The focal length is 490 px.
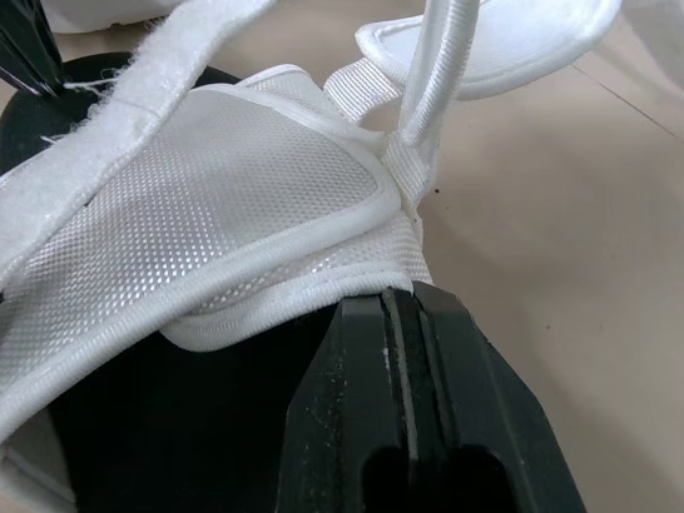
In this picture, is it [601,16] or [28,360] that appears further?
[601,16]

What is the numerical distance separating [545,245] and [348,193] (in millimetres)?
80

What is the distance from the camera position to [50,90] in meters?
0.161

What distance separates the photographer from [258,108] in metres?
0.134

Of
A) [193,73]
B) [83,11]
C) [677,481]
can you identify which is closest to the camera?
[193,73]

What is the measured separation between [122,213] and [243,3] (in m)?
0.047

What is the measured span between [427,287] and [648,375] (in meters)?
0.076

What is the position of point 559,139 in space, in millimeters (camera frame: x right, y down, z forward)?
(81, -43, 180)

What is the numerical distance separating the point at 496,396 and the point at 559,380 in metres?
0.073

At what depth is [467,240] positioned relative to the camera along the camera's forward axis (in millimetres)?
151

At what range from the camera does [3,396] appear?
81mm

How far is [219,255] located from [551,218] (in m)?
0.113

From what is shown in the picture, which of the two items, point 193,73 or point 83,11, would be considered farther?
point 83,11

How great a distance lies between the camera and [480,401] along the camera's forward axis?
0.061 meters

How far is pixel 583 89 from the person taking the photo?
0.198 m

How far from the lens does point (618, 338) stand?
13.0 cm

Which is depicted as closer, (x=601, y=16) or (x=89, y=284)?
(x=89, y=284)

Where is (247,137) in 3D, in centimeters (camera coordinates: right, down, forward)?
(-2.3, -2.9, 12.0)

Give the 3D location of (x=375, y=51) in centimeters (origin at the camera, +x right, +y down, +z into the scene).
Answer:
(0.9, -5.8, 13.7)

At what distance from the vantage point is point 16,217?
0.255 feet

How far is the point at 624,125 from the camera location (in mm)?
184

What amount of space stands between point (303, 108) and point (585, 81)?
0.446 feet

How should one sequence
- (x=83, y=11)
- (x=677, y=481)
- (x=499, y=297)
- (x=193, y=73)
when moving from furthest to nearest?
(x=83, y=11)
(x=499, y=297)
(x=677, y=481)
(x=193, y=73)
